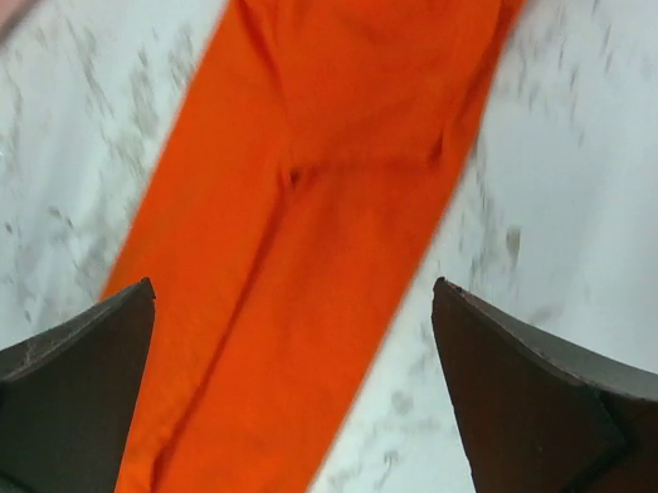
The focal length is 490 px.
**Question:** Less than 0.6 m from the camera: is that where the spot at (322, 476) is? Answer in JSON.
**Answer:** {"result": true}

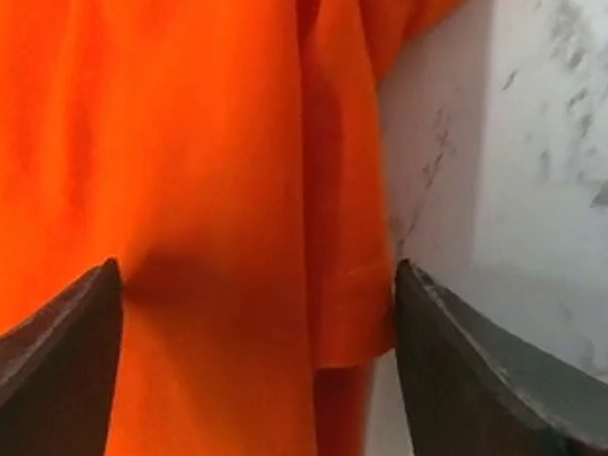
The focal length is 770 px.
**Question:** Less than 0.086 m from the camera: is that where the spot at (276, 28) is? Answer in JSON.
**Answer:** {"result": false}

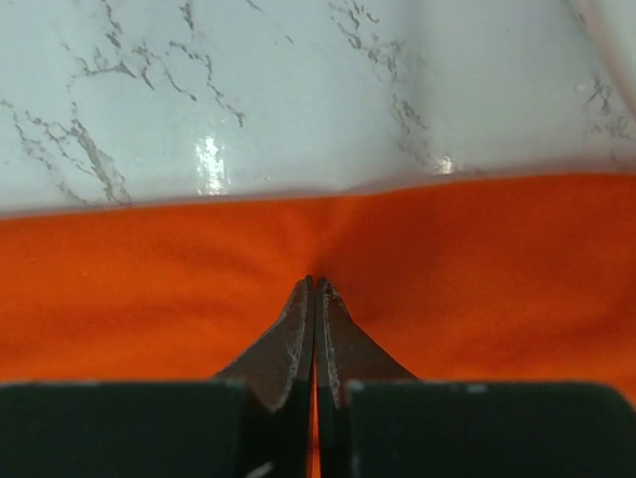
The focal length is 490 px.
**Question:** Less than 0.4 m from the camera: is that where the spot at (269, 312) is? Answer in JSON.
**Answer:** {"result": true}

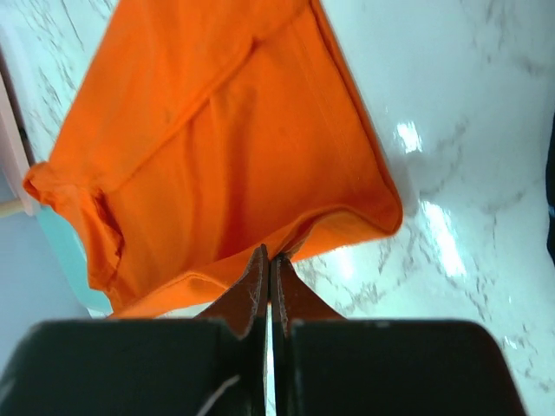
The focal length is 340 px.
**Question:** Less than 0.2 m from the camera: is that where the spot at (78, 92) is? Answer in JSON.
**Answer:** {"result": false}

